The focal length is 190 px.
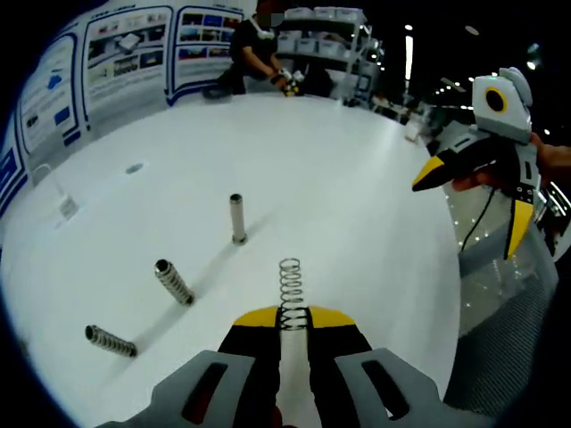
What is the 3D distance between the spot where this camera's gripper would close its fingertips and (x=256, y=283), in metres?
0.061

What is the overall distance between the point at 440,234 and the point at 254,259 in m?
0.307

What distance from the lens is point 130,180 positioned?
25.4cm

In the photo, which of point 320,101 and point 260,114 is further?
point 320,101

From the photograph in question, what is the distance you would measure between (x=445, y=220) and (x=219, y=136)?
542 millimetres

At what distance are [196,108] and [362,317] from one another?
0.929 meters

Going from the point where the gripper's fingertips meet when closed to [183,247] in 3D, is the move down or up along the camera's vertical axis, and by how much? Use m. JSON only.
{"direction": "up", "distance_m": 0.027}

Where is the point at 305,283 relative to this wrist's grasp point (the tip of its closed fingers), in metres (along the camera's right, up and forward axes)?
(0.013, -0.004, 0.059)

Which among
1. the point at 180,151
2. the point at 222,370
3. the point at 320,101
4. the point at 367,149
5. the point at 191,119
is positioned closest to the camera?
the point at 222,370

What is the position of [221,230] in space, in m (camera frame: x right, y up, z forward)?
(-0.076, -0.014, 0.207)

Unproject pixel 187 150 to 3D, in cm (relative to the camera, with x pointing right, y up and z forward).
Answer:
(-21.7, 14.7, 34.9)

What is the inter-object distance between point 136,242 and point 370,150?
1.859 feet

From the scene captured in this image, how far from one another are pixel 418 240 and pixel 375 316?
15.5cm

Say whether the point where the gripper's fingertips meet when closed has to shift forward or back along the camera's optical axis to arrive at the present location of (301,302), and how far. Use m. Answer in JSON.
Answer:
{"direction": "forward", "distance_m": 0.043}

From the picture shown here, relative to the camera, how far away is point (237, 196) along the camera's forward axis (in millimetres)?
163

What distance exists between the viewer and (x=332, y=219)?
244 mm

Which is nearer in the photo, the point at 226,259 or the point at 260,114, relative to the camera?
the point at 226,259

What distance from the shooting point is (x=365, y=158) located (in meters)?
0.425

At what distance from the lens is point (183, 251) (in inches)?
6.99

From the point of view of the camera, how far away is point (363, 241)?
0.222m

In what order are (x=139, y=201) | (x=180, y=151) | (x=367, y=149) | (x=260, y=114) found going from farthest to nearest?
(x=260, y=114) → (x=367, y=149) → (x=180, y=151) → (x=139, y=201)

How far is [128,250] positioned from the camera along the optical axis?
0.531 feet

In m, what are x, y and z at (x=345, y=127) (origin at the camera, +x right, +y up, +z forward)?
(0.216, 0.344, 0.632)

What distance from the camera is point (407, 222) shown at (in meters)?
0.263

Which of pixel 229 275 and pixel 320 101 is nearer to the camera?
pixel 229 275

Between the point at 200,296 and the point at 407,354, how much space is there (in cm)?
20.5

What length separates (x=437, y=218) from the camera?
287 mm
